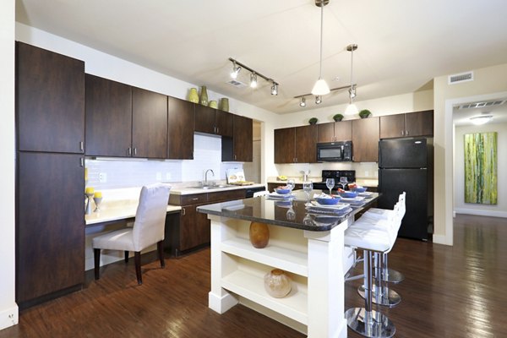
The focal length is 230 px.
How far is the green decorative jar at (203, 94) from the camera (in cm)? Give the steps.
Opposite edges: (203, 85), (203, 105)
Actual span ≈ 31.4 cm
Apparent span = 105 − 85 = 20 px
Depth = focal length × actual span / apparent span = 230 × 31.4 / 20 = 361.1 cm
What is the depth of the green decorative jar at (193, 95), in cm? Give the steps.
Opposite edges: (193, 87), (193, 102)
Actual span ≈ 23.6 cm
Apparent span = 102 − 87 = 15 px
Depth = focal length × actual span / apparent span = 230 × 23.6 / 15 = 361.9 cm
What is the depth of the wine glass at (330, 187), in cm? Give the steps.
Opposite edges: (328, 178), (330, 194)
Actual span ≈ 16.1 cm
Apparent span = √((330 − 328)² + (194 − 178)²) = 16 px
Depth = focal length × actual span / apparent span = 230 × 16.1 / 16 = 231.4 cm
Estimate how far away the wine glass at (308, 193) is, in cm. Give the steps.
Opposite edges: (307, 181), (307, 204)
Actual span ≈ 21.2 cm
Apparent span = 204 − 181 = 23 px
Depth = focal length × actual span / apparent span = 230 × 21.2 / 23 = 212.0 cm
